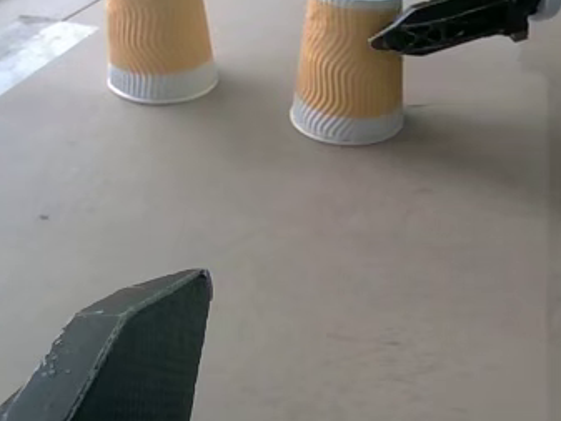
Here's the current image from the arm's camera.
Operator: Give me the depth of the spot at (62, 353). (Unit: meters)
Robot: 0.07
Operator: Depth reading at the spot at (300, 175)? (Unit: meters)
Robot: 0.37
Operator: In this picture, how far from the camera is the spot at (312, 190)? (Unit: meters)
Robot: 0.36
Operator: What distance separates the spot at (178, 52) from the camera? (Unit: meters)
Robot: 0.43
